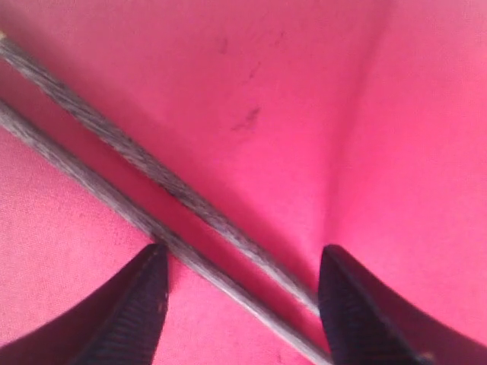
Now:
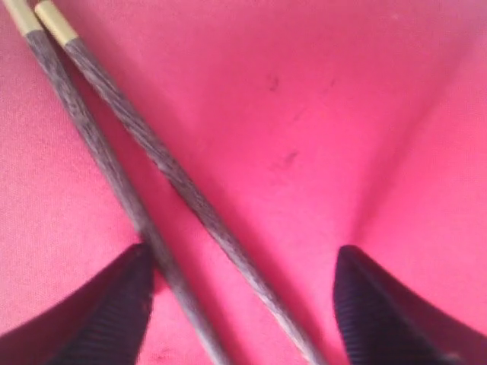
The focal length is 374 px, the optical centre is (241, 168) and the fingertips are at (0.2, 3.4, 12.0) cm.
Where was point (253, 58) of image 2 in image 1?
[200, 25]
